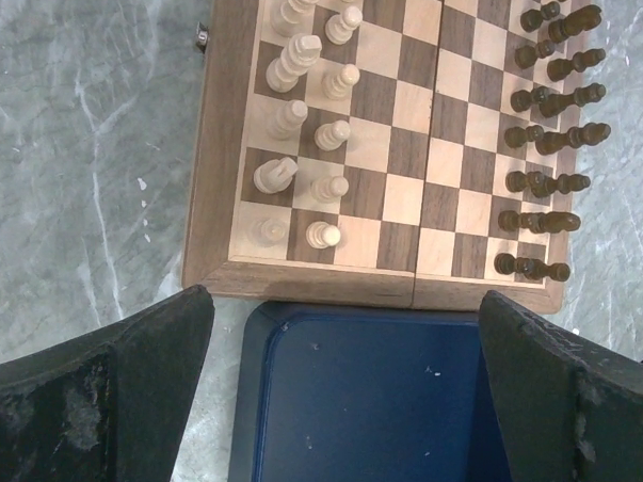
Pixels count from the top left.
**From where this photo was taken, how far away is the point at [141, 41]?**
10.5 inches

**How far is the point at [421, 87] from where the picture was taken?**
11.9 inches

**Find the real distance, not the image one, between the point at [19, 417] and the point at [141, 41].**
9.7 inches

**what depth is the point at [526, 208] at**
13.3 inches

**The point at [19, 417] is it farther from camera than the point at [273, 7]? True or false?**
False

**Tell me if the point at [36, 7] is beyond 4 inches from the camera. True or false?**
True

